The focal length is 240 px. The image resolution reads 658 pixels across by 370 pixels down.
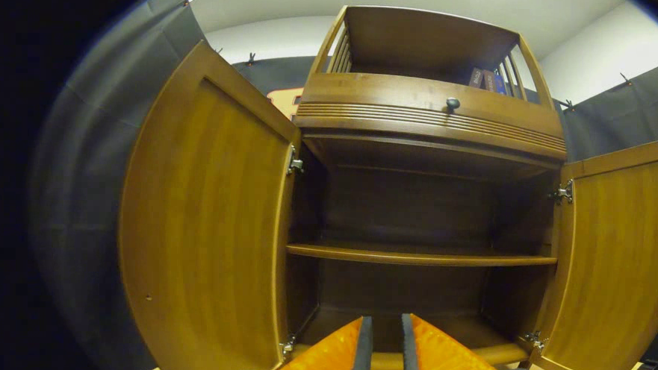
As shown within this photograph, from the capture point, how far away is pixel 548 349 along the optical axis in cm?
20.4

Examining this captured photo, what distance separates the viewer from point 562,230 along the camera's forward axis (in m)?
0.288

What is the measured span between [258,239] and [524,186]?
0.617 meters

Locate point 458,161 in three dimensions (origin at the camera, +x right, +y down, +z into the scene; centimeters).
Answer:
(27.9, -6.5, 46.7)

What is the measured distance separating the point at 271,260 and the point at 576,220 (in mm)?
577

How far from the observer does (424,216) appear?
0.652m

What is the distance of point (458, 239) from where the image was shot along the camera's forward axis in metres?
0.628

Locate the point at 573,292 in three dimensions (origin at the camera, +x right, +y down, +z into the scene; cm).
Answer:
(43.0, 21.5, 21.1)

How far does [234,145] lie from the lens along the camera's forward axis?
0.294 m

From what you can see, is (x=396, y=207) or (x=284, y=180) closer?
(x=284, y=180)

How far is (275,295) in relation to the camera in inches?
15.36

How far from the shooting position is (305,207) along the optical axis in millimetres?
537

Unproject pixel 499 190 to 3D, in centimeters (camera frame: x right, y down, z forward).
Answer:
(50.4, 0.7, 58.4)

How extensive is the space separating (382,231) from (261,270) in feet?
1.346

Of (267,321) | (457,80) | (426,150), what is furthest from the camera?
(457,80)

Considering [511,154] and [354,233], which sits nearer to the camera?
[511,154]

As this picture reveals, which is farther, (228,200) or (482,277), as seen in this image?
(482,277)

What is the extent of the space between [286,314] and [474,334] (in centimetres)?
49.4

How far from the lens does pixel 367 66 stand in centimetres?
87.1

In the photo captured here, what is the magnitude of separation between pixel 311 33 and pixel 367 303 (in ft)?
5.178

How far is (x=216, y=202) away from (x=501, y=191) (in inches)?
27.84

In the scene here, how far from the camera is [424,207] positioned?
0.653 meters

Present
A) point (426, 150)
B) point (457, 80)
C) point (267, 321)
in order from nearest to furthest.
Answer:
point (267, 321) → point (426, 150) → point (457, 80)
